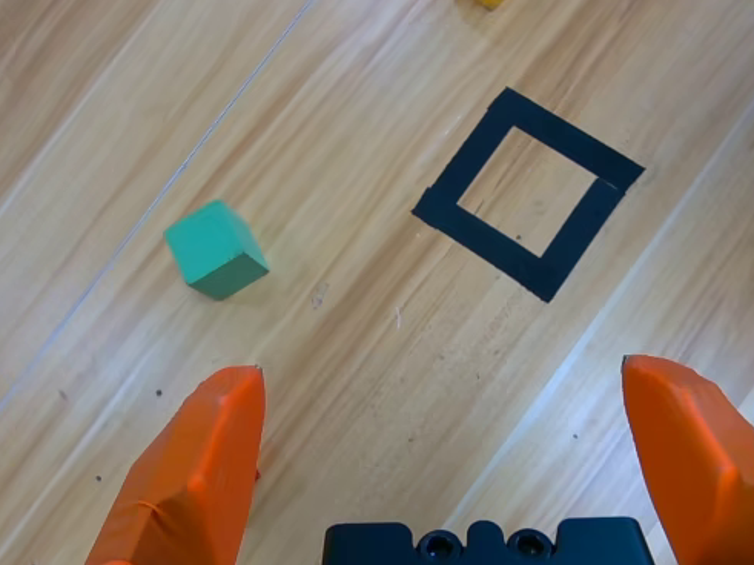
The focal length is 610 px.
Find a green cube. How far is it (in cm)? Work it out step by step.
Location: (212, 243)
Opposite edges: (192, 213), (238, 289)
Apparent span = √((238 − 192)² + (289 − 213)²) = 89 px
Actual span ≈ 5.3 cm
Depth = focal length × actual span / apparent span = 610 × 5.3 / 89 = 36.3 cm
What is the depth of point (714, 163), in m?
0.355
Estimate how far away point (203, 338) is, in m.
0.390
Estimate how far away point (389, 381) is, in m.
0.366
